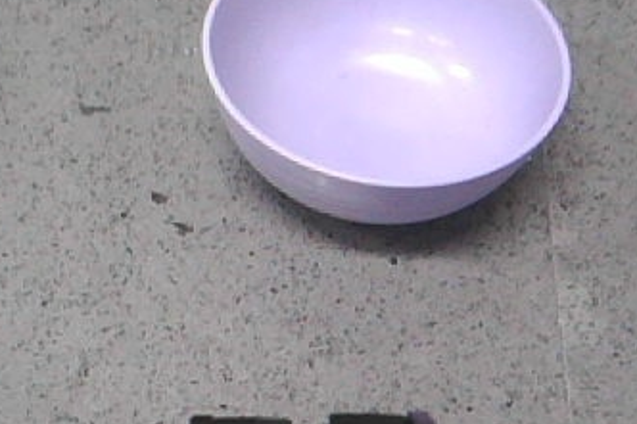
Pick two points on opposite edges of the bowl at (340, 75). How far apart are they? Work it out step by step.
Real size ≈ 13.0 cm
Opposite edges: (208, 75), (568, 75)
Size in pixels = 568 - 208 = 360 px
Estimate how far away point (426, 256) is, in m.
0.363
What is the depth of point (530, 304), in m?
0.355
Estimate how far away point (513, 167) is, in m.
0.327
